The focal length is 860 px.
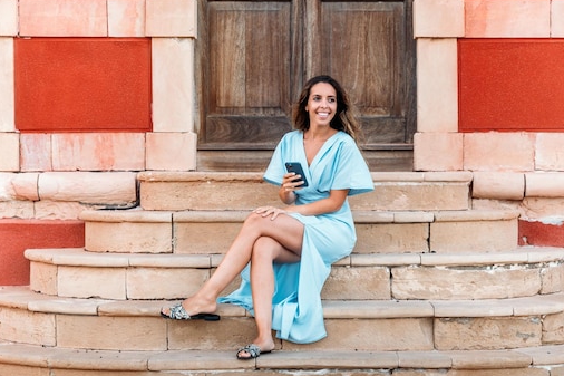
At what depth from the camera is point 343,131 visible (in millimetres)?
5360

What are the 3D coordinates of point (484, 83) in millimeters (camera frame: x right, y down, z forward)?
(1472, -763, 6218)

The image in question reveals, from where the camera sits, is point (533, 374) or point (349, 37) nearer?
point (533, 374)

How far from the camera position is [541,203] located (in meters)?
6.13

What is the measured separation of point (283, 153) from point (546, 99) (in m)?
2.11

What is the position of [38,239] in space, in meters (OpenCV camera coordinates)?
(-1.72, 0.36, 6.15)

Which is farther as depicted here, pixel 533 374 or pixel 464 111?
pixel 464 111

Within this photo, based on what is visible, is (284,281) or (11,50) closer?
(284,281)

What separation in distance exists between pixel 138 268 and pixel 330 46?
2.55 metres

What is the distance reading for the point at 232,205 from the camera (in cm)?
590

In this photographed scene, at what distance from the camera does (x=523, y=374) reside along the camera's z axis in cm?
470

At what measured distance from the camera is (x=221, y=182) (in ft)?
19.5

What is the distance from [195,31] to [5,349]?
2.61 m

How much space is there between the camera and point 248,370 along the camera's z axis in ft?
15.4

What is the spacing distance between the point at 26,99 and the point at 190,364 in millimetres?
2656

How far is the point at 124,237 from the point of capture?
559 centimetres

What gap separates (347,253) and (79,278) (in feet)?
5.46

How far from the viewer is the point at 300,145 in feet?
17.5

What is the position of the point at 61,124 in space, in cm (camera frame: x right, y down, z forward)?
(-161, -46, 632)

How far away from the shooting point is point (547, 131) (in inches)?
244

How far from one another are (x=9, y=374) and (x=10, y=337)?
0.39 m
